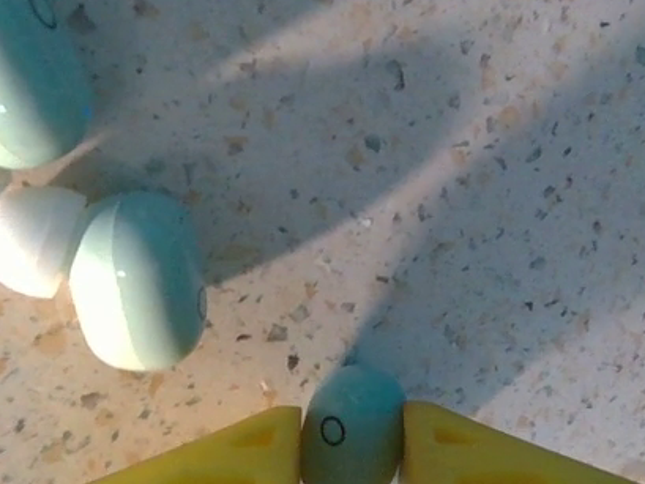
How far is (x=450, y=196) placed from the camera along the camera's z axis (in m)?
0.100

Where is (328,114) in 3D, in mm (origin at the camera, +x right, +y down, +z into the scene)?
(1, -18, 87)

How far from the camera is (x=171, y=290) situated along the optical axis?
71 millimetres

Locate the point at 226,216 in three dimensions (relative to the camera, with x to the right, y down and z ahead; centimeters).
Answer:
(-1.3, -0.4, 8.5)

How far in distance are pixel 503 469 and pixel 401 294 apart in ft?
0.117

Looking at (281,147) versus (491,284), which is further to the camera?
(491,284)

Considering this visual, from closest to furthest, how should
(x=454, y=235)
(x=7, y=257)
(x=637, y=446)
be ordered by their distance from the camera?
(x=7, y=257) → (x=454, y=235) → (x=637, y=446)

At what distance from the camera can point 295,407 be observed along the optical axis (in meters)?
0.091

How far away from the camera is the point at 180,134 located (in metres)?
0.080

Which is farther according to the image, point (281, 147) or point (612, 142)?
point (612, 142)

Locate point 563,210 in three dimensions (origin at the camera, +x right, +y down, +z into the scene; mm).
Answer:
(44, -6, 112)

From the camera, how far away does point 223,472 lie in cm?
7.2

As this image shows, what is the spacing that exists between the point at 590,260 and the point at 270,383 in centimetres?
6.7

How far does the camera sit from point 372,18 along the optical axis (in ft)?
0.282

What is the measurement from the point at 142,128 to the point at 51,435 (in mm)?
42

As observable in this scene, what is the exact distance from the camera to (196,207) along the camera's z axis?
0.273ft

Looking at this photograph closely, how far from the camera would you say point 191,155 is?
81mm

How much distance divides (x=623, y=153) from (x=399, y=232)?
0.050 m

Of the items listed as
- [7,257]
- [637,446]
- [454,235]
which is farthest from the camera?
[637,446]

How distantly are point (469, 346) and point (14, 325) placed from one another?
7.3 cm

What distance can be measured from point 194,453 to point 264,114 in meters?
0.044

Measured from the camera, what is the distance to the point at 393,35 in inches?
3.47
